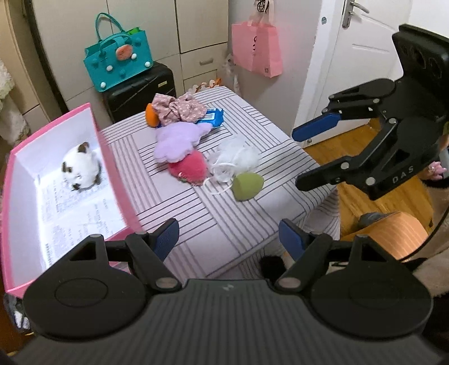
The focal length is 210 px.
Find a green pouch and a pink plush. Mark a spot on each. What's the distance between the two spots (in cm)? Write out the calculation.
Green pouch: at (247, 185), depth ≈ 31.4 cm
Pink plush: at (191, 168), depth ≈ 32.3 cm
Difference in the image plane ≈ 9.0 cm
Depth difference = 32.3 − 31.4 = 0.9 cm
Distance = √(difference in the image plane² + depth difference²) = √(9.0² + 0.9²) = 9.0 cm
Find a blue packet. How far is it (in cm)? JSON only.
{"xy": [213, 116], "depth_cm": 39.4}
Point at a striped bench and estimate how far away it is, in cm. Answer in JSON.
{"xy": [224, 225], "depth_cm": 30.0}
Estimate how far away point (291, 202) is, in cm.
32.4
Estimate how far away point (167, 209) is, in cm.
31.3
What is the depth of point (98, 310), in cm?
3.8
